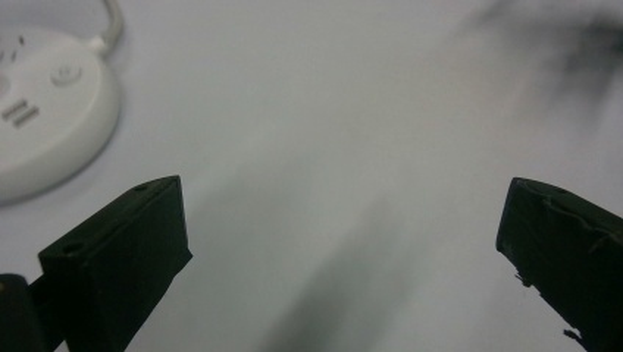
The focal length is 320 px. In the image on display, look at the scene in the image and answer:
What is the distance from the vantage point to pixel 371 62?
0.26 meters

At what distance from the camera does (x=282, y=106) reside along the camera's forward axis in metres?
0.23

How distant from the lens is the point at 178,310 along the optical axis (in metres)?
0.16

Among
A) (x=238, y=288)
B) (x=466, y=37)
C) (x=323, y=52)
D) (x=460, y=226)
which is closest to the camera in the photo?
(x=238, y=288)

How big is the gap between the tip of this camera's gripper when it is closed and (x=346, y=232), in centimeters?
7.6

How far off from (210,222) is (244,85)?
10.7 centimetres

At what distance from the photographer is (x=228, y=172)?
0.646 feet

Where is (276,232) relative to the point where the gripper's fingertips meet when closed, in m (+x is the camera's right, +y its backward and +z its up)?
(-0.029, -0.067, -0.024)

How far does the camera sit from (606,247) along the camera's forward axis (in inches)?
2.38

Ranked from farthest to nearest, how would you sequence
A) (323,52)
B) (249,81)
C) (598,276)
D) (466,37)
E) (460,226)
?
(466,37) → (323,52) → (249,81) → (460,226) → (598,276)

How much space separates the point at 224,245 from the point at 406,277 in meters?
0.10

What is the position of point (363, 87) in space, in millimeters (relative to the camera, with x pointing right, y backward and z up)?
(40, -244, 68)

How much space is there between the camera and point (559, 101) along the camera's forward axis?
0.26 meters

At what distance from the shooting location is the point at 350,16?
28.7 cm

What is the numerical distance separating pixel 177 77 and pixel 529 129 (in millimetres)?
266

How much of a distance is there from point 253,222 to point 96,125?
0.349 feet

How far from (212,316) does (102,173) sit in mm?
108

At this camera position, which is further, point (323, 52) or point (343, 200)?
point (323, 52)

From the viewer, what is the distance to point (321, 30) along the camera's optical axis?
27.4 centimetres

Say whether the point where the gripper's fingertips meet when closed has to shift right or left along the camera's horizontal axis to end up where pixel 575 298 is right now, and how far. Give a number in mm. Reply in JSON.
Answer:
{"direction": "right", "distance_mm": 46}

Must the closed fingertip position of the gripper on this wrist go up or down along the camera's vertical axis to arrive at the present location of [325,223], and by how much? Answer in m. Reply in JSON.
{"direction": "down", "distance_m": 0.020}

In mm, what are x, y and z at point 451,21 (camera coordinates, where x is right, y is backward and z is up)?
(132, -299, 146)

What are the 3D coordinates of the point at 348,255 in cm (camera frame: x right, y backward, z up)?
(2.1, -17.8, -4.5)

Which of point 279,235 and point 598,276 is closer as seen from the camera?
point 598,276

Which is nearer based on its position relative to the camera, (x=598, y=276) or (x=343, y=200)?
(x=598, y=276)

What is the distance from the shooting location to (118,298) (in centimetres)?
6.4

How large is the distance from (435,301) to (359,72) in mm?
173
